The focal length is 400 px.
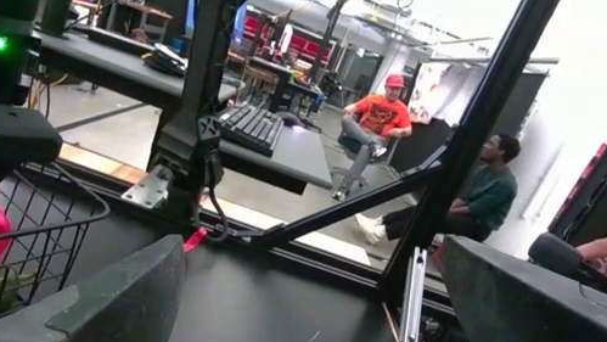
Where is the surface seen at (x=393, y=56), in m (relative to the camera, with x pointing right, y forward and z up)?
(1.031, 4.654, 1.318)

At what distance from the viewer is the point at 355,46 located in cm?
461.9

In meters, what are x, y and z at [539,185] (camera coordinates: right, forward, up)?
(1.997, 3.446, -0.126)

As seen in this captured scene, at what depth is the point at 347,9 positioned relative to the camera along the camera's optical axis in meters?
4.532

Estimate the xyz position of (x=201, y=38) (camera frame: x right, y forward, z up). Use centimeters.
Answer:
(-13.1, 49.9, 16.9)

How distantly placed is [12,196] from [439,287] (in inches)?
26.13

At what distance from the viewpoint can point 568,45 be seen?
11.617 feet

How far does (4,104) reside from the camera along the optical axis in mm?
294

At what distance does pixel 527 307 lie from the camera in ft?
0.249

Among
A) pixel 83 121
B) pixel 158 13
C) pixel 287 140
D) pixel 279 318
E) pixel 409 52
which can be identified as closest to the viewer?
pixel 279 318

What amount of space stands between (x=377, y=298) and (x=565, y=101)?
140.78 inches

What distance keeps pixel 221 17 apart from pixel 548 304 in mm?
489

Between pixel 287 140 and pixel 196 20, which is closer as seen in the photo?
pixel 196 20

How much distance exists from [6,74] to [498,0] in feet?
15.815

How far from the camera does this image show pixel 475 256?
92mm

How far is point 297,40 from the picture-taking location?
4499 mm

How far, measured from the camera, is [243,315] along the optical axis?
0.463 metres

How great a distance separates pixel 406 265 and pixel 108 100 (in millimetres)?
3878

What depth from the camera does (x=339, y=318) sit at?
1.773ft

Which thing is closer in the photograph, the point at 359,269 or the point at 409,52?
the point at 359,269

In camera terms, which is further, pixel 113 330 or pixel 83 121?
pixel 83 121

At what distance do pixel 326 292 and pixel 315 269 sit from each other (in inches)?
1.82

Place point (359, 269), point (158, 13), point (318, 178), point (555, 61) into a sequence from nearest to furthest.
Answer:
point (359, 269), point (318, 178), point (555, 61), point (158, 13)
